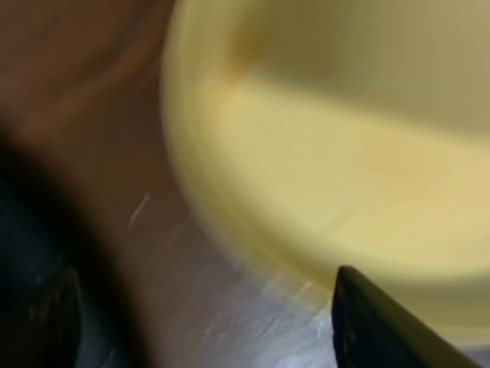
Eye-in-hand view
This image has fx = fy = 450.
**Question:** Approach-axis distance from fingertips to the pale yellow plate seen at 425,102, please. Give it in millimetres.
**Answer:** 88

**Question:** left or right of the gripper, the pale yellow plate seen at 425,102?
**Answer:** right

